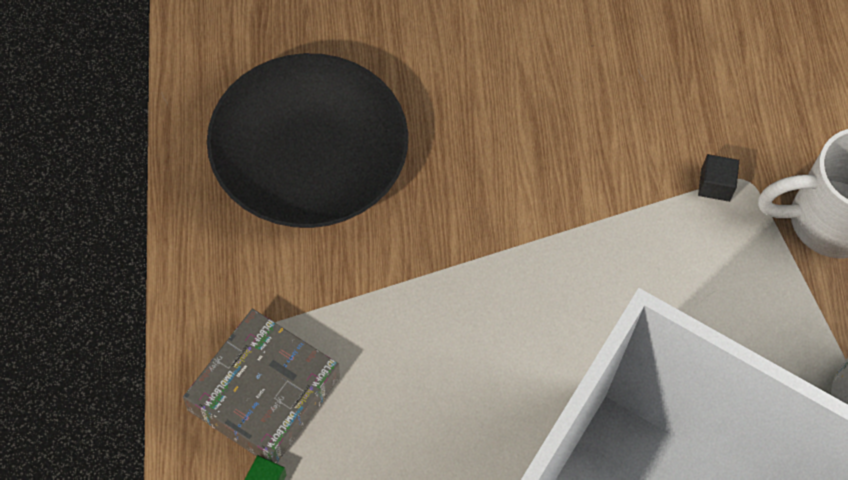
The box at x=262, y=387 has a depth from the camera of 99.8 centimetres.
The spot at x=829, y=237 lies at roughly 106.7 centimetres from the camera.
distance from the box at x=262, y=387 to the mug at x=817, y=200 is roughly 42.8 centimetres
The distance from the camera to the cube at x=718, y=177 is 108.9 centimetres.
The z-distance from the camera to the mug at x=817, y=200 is 104.7 centimetres.
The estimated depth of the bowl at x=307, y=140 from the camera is 111.8 centimetres.
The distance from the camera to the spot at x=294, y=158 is 111.0 centimetres.
